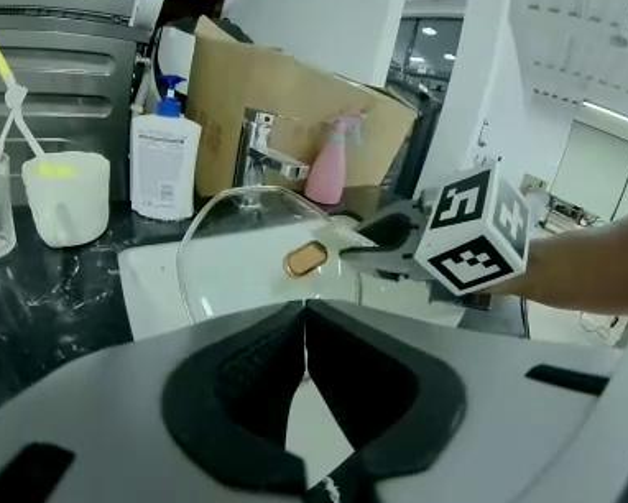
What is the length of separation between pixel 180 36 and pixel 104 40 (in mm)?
837

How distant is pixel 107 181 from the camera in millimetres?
239

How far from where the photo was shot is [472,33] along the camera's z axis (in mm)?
1019

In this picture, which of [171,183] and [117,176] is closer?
[171,183]

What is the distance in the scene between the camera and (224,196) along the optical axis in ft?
1.193

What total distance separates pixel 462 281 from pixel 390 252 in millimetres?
81

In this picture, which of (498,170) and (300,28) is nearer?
(498,170)

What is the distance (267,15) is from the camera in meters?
1.081

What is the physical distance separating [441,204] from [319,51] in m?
1.130

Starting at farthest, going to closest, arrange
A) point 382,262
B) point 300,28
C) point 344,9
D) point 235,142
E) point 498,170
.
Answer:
point 300,28, point 344,9, point 235,142, point 382,262, point 498,170

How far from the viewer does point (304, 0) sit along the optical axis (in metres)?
0.863

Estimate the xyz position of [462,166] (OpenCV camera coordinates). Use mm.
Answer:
(956, -489, 1392)

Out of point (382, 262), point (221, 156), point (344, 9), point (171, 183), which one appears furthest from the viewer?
point (344, 9)

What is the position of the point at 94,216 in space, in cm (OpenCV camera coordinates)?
(-25.1, -2.6, 22.6)

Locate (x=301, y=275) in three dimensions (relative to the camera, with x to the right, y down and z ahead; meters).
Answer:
(-0.016, 0.031, 0.327)

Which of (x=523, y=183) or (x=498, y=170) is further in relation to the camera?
(x=523, y=183)

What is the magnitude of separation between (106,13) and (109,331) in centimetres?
59.9

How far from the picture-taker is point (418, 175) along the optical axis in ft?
5.415

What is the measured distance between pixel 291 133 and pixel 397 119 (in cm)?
35.8

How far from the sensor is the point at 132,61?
0.351 metres

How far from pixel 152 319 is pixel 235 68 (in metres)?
0.488

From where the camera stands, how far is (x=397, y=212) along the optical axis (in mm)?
289

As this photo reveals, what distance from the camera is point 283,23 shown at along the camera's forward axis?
3.308ft
